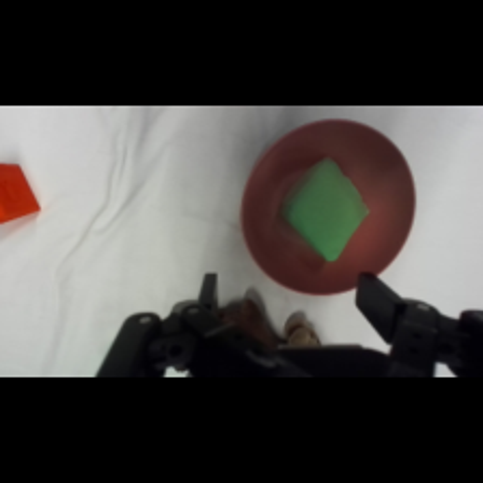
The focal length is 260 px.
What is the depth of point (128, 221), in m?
0.311
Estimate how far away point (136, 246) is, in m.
0.318
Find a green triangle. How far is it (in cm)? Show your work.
Location: (326, 210)
Endpoints: (302, 184), (353, 234)
Apparent span = sqrt((353 - 302)^2 + (234 - 184)^2) = 71 px
Physical span: about 7.8 cm
Distance from the camera = focal length * physical span / apparent span = 260 * 7.8 / 71 = 28.6 cm
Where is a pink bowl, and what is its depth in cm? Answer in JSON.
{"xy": [268, 246], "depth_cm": 30.0}
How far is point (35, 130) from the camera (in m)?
0.287
